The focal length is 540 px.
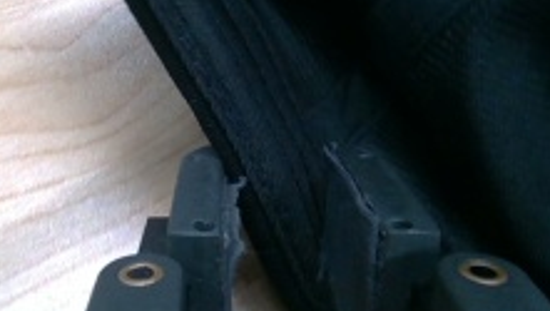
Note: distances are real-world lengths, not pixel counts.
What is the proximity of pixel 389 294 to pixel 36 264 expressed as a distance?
0.068 m

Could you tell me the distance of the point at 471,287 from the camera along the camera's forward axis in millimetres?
69

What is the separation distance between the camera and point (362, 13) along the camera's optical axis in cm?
12.5

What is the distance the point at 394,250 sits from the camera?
0.075 metres

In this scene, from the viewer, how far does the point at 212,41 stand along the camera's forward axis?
0.093m

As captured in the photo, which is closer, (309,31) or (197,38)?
(197,38)

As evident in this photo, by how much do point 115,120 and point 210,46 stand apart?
0.043 metres

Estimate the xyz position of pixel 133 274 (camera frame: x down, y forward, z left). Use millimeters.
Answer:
(16, 70, 19)

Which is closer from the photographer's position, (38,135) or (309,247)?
(309,247)

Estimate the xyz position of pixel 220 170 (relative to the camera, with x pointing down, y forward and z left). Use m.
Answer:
(0.003, 0.092, 0.010)

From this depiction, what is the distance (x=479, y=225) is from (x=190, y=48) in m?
0.070

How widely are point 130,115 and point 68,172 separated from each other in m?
0.021

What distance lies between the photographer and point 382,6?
12.0 centimetres

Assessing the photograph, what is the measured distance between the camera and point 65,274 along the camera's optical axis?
0.103m

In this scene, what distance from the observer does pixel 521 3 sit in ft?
0.352

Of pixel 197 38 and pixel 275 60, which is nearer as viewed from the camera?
pixel 197 38

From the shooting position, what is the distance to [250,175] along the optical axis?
0.092 metres

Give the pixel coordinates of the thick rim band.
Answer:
(255, 148)
